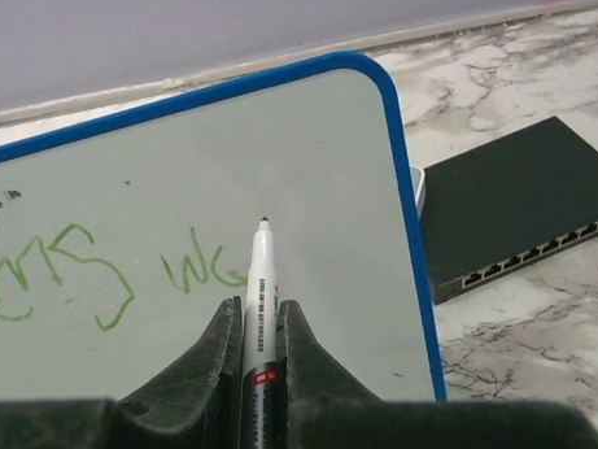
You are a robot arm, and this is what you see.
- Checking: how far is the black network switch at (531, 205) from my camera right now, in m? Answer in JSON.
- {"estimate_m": 0.356}
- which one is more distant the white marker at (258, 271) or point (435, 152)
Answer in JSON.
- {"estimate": "point (435, 152)"}
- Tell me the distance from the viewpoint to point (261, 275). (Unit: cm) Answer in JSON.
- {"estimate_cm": 15.4}
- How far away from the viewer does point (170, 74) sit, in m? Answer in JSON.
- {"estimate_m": 0.629}
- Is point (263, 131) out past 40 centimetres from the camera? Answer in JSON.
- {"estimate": false}
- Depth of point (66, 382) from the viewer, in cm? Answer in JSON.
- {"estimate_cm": 24.4}
